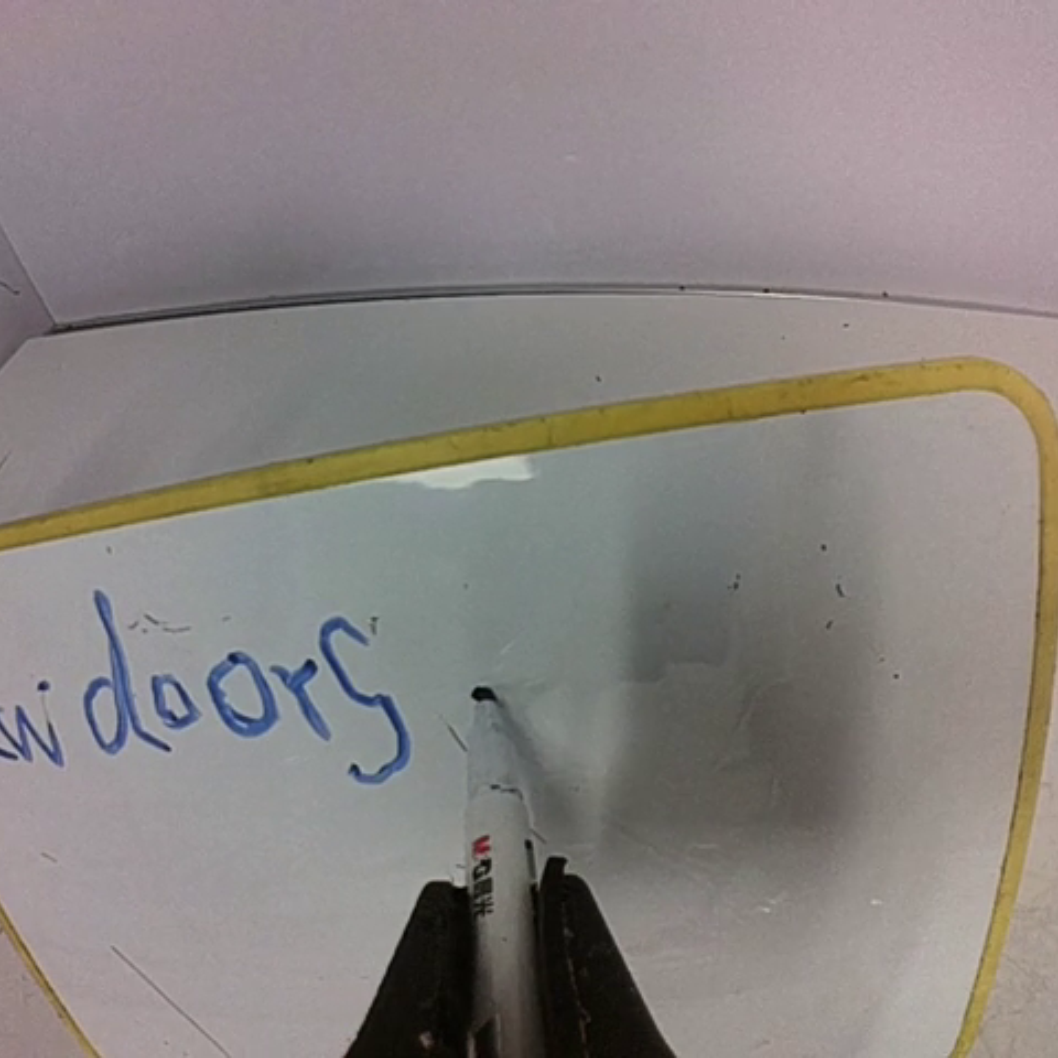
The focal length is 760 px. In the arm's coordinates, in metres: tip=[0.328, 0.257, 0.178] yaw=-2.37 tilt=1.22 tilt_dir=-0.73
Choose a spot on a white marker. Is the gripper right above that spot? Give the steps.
White marker: at (499, 821)
Where the gripper would land: (610, 1036)
Gap right in the picture ≈ -0.002 m
Gap up in the picture ≈ 0.015 m
Picture right, in the arm's axes = (cos(yaw), sin(yaw)) = (cos(-2.37), sin(-2.37)) = (-0.717, -0.697)
Picture up, in the arm's axes = (-sin(yaw), cos(yaw)) = (0.697, -0.717)
Move = gap right × picture right + gap up × picture up = -0.002 × (-0.717, -0.697) + 0.015 × (0.697, -0.717) = (0.012, -0.009) m
Target = tip + move = (0.328, 0.257) + (0.012, -0.009) = (0.340, 0.248) m
Length of the move = √(0.012² + (-0.009)²) = 0.015 m
Lined up (within 0.02 m)? 0.015 < 0.02, so yes
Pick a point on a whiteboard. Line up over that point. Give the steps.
Whiteboard: at (783, 737)
Where the gripper would land: (610, 1036)
Gap right in the picture ≈ 0.048 m
Gap up in the picture ≈ 0.039 m
Picture right, in the arm's axes = (cos(yaw), sin(yaw)) = (cos(-2.37), sin(-2.37)) = (-0.717, -0.697)
Picture up, in the arm's axes = (-sin(yaw), cos(yaw)) = (0.697, -0.717)
Move = gap right × picture right + gap up × picture up = 0.048 × (-0.717, -0.697) + 0.039 × (0.697, -0.717) = (-0.007, -0.061) m
Target = tip + move = (0.328, 0.257) + (-0.007, -0.061) = (0.321, 0.196) m
Length of the move = √((-0.007)² + (-0.061)²) = 0.061 m
Lined up already (within 0.02 m)? 0.061 ≥ 0.02, so no
